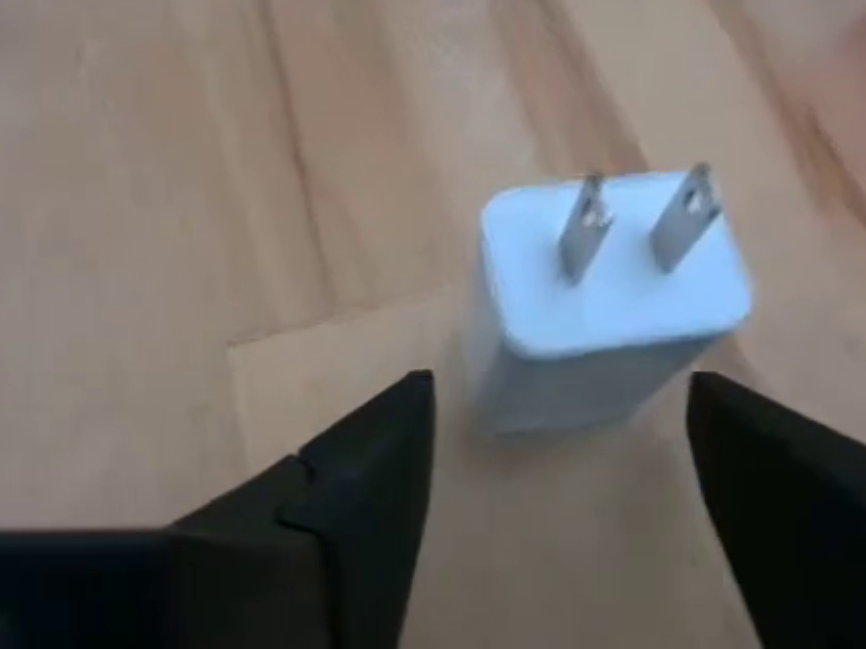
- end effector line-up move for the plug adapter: 0.2 in to the right and 1.0 in up
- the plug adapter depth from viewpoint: 3.2 in
